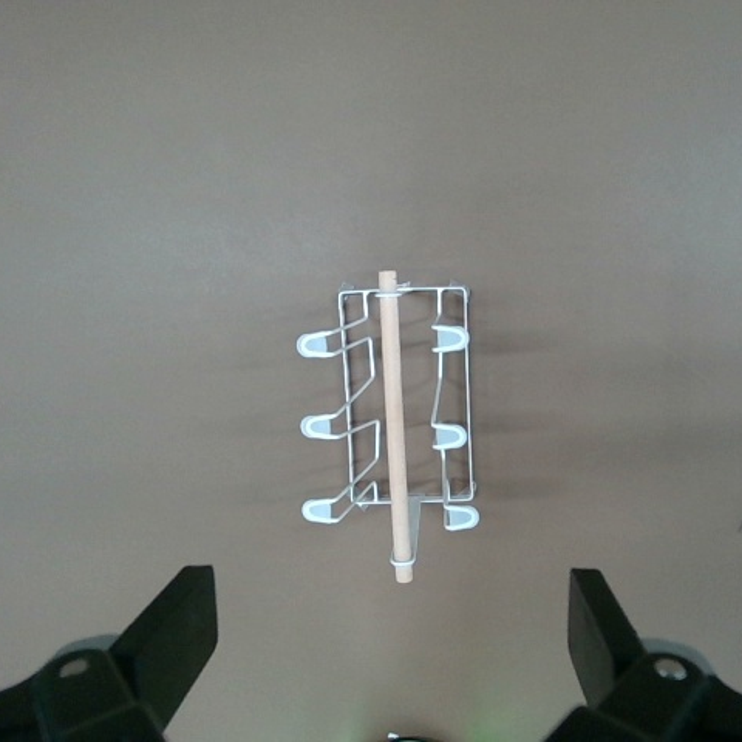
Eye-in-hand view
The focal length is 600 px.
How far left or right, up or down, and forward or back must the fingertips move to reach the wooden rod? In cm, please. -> 2.1 centimeters left, 11.2 centimeters up, 29.6 centimeters forward
